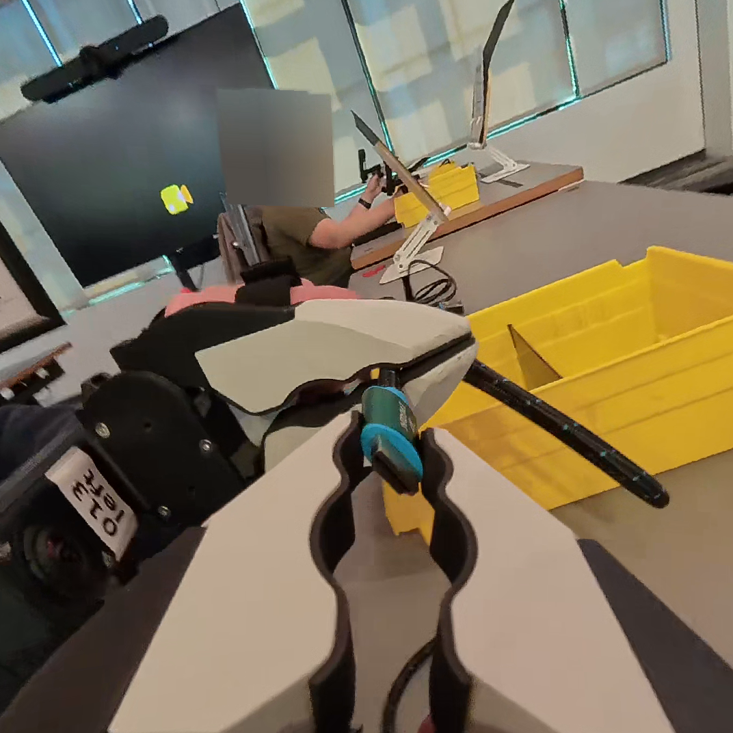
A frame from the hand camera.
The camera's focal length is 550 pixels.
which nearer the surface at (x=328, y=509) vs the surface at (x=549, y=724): The surface at (x=549, y=724)
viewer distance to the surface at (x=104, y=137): 3.58 metres
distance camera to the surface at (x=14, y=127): 3.56 metres
